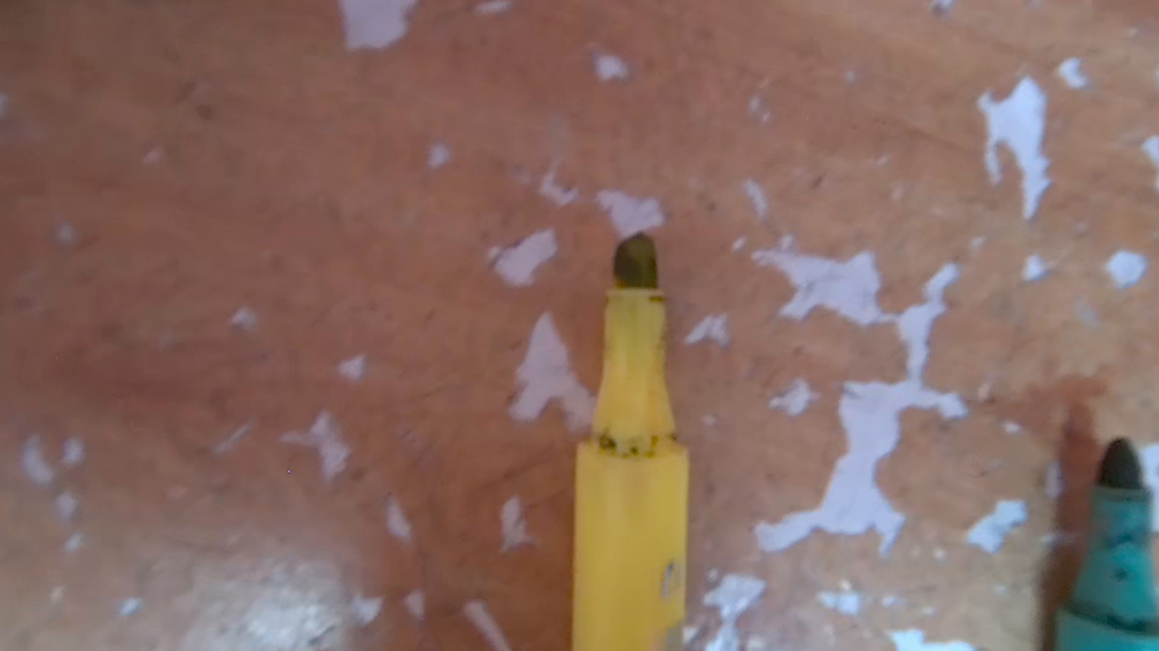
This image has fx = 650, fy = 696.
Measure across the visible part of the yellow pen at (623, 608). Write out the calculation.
True size: about 1.4 cm
Edge pixels: (572, 608), (683, 610)
Size in the image = sqrt((683 - 572)^2 + (610 - 608)^2) = 111 px
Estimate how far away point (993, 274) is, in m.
0.102
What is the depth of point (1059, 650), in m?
0.106
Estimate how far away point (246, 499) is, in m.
0.088
